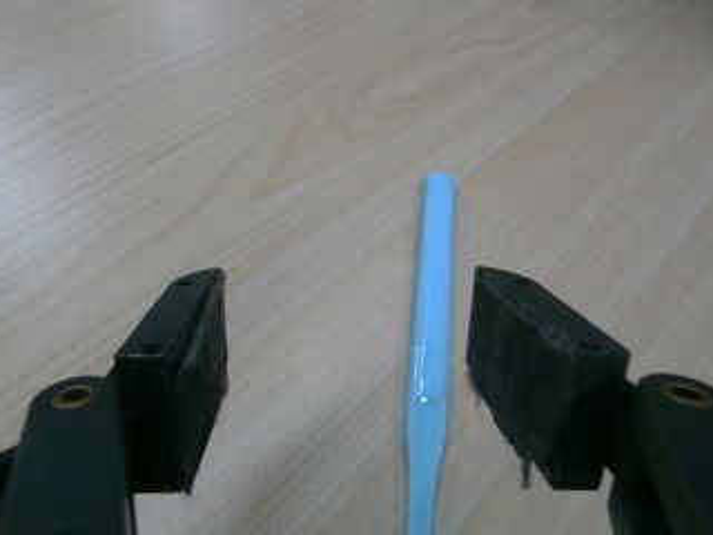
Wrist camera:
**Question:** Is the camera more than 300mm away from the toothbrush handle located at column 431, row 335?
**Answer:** no

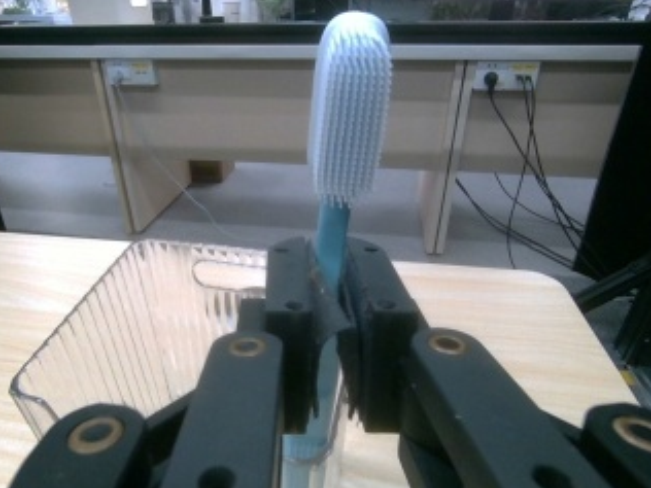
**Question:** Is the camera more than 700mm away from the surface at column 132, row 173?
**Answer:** yes

